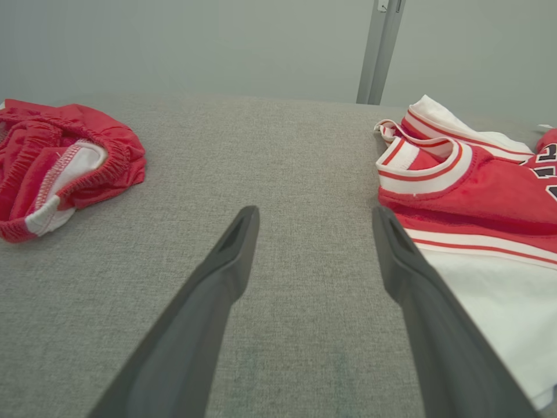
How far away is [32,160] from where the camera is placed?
20.3cm

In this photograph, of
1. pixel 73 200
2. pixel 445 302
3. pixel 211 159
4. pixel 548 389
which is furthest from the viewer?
pixel 211 159

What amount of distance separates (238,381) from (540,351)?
0.559ft

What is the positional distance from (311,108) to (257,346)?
320 millimetres

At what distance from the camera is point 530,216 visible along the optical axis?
7.51 inches

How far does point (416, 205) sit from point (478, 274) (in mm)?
61

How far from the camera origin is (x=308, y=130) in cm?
32.5

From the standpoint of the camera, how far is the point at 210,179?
0.252 m

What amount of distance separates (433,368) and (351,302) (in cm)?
11.5

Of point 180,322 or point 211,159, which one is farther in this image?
point 211,159

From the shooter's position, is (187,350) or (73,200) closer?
(187,350)

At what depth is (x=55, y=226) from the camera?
204 millimetres

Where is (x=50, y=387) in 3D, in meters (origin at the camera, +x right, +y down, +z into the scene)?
(-0.112, 0.088, 0.144)

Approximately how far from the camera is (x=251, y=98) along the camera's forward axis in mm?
409

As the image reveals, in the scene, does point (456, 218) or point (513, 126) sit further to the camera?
point (513, 126)

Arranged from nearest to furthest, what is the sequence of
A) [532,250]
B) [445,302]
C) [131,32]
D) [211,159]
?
[445,302]
[532,250]
[211,159]
[131,32]

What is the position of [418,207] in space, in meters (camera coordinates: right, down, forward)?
(0.104, -0.001, 0.200)

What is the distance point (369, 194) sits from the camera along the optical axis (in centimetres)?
23.9

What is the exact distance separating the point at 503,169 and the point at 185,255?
25.5 cm

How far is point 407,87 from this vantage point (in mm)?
694

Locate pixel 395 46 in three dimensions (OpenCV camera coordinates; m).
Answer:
(0.278, -0.388, 0.632)

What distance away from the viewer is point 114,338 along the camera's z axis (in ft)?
0.526

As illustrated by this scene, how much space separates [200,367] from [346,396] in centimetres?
10.7
